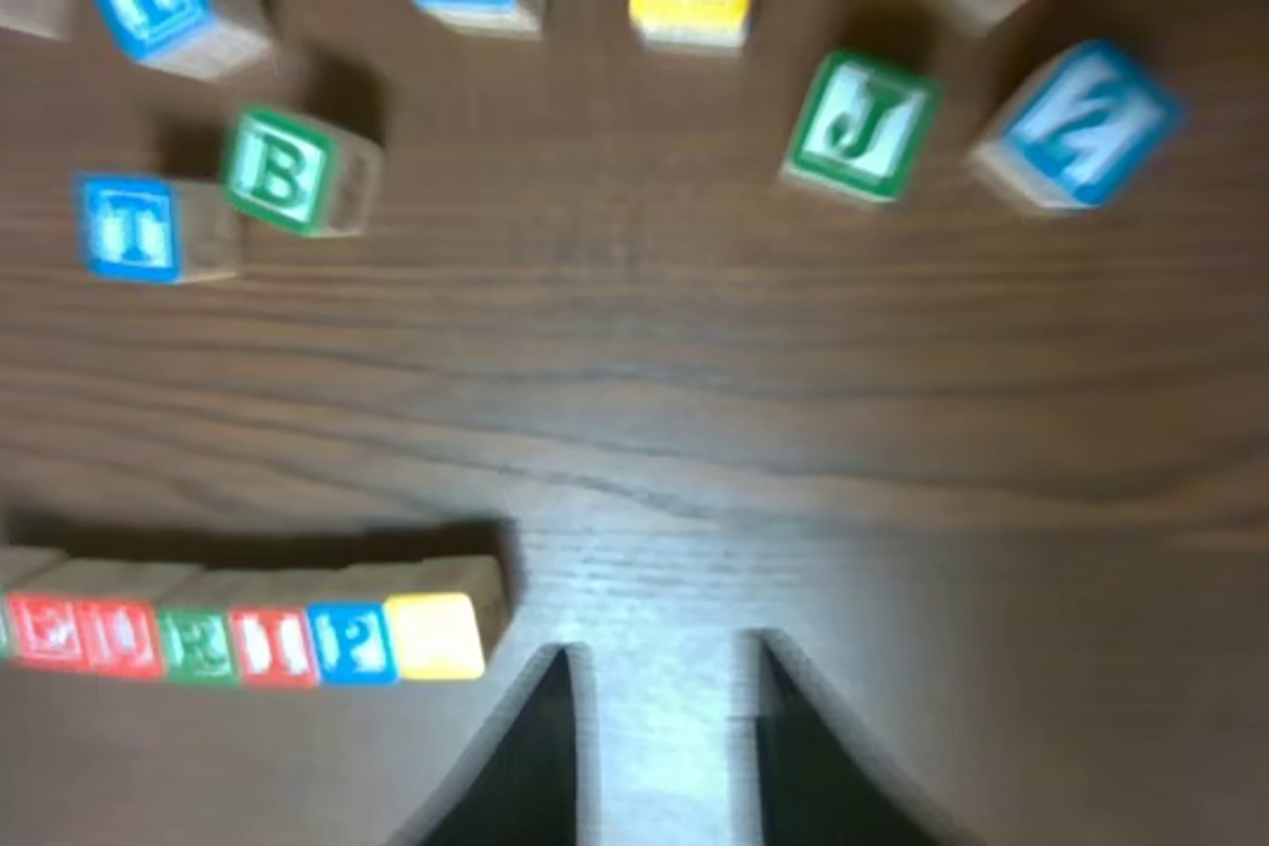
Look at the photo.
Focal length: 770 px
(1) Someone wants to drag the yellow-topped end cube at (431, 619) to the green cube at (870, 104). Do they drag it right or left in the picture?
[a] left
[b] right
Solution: b
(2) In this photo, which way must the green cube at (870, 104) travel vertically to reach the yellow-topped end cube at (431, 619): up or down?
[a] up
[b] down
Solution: b
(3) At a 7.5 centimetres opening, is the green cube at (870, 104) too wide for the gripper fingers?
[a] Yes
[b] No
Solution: b
